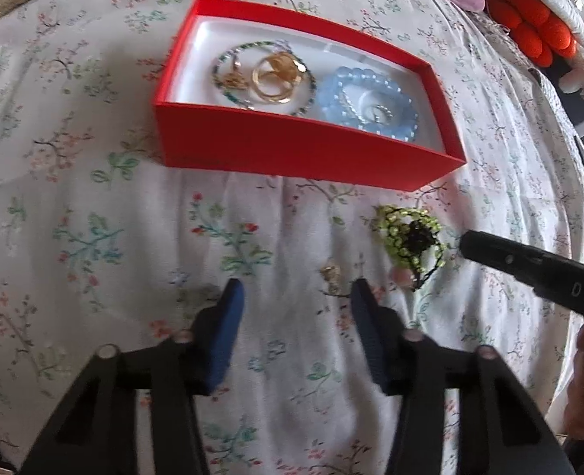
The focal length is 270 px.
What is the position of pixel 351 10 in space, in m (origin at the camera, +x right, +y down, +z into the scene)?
(0.066, -0.249, 0.210)

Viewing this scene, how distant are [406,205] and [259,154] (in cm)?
11.7

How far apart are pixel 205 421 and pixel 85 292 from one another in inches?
3.58

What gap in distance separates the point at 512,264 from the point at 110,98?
26.4cm

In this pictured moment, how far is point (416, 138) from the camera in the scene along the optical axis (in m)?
0.158

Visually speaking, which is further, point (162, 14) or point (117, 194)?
point (162, 14)

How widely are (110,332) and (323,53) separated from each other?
20.7 centimetres

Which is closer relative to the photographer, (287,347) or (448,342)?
(287,347)

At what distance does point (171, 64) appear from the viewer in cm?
9.4

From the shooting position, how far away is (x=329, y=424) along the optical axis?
0.130 meters

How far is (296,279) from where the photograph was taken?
0.146 metres

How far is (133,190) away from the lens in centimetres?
12.4

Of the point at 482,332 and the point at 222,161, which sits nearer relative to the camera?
the point at 222,161

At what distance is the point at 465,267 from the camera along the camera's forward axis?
0.181 meters

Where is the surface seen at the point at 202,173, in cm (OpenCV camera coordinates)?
(-5.1, -3.5, 14.2)

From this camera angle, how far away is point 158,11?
6.04 inches

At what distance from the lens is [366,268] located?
0.524 ft
